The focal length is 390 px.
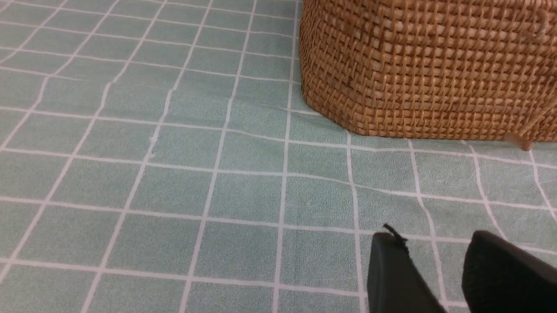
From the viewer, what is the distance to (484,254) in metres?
0.107

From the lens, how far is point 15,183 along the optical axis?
0.246 metres

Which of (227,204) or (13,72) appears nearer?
(227,204)

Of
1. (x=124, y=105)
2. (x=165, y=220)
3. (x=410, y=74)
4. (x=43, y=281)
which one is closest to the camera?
(x=43, y=281)

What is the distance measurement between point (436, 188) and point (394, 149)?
0.144 feet

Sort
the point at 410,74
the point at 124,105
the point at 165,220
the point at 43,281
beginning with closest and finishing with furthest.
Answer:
the point at 43,281 < the point at 165,220 < the point at 410,74 < the point at 124,105

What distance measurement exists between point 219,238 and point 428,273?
124 mm

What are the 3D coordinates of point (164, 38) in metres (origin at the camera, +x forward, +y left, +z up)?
(0.385, 0.114, 0.121)

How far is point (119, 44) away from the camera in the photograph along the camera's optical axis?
0.369 metres

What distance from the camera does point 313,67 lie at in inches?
12.35

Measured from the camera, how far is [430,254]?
0.785 ft

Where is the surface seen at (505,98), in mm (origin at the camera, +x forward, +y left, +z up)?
(285, -161, 46)

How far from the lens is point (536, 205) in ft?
0.905

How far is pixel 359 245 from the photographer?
238mm

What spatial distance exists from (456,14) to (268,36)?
206 mm

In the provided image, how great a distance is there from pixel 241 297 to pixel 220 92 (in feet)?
0.598

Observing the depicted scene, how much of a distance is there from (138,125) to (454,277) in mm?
237

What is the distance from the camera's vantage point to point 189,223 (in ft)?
0.783

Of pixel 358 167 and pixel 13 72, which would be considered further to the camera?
pixel 13 72

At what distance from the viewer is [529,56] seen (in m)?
0.263

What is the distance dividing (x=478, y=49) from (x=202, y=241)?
21.5 centimetres

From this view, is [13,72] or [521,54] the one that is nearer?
[521,54]

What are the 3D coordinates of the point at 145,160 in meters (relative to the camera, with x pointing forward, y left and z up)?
(0.270, 0.093, 0.001)
